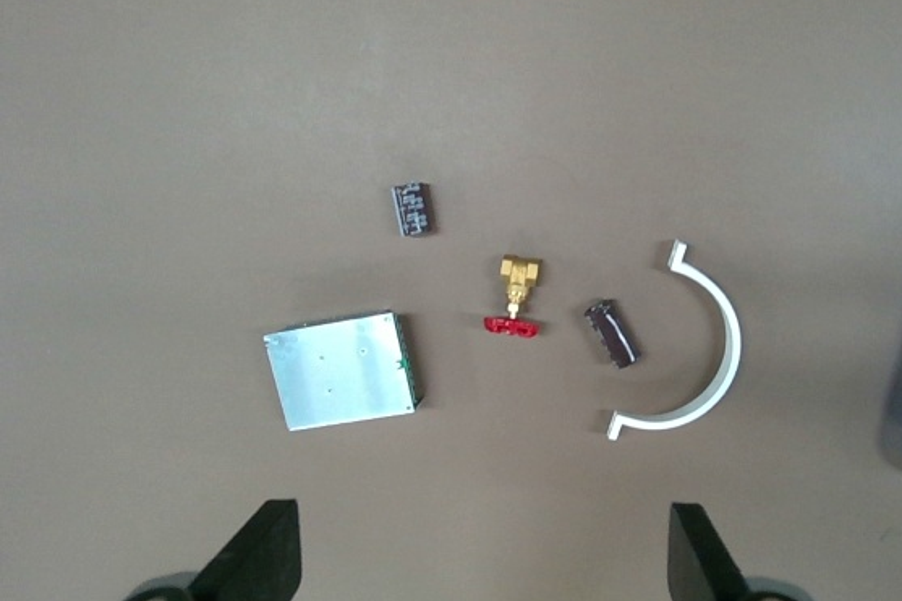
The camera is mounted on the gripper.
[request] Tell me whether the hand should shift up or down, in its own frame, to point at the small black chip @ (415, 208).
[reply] Up
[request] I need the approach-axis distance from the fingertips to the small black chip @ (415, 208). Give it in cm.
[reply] 42.5 cm
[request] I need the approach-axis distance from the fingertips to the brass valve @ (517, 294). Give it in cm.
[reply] 42.1 cm
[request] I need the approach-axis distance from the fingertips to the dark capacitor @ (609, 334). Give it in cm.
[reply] 42.1 cm
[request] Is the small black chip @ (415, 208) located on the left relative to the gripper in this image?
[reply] Yes
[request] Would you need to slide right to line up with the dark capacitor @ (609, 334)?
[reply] Yes
